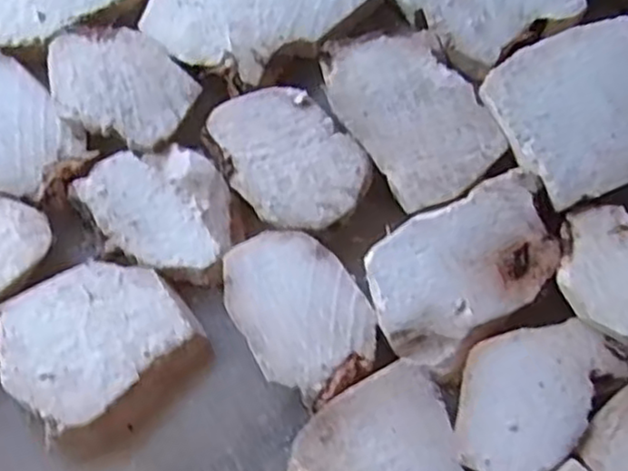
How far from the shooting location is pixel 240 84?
0.37 m

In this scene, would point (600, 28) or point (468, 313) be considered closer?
point (468, 313)

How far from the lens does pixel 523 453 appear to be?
30.2 centimetres

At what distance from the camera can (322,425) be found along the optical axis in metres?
0.31

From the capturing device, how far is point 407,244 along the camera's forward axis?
0.33 metres

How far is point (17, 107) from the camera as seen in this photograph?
377 millimetres

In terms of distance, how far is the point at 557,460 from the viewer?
298 mm

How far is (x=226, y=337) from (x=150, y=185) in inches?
3.38

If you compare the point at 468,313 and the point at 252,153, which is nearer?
the point at 468,313

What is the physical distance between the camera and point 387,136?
13.75 inches

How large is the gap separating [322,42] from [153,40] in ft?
0.29

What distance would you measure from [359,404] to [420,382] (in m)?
0.03

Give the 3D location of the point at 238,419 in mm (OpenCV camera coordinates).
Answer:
(-36, 89, 334)

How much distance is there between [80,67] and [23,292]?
0.12 meters

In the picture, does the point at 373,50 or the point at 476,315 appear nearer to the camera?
the point at 476,315

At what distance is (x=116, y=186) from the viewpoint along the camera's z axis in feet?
1.18

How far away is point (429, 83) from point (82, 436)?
0.24 meters

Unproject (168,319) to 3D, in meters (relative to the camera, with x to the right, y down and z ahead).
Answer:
(-0.070, 0.041, 0.341)

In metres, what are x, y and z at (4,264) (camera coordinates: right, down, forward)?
(-0.150, 0.015, 0.349)

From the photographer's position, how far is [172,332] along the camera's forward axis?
0.34m

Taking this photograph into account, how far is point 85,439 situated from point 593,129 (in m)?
0.28
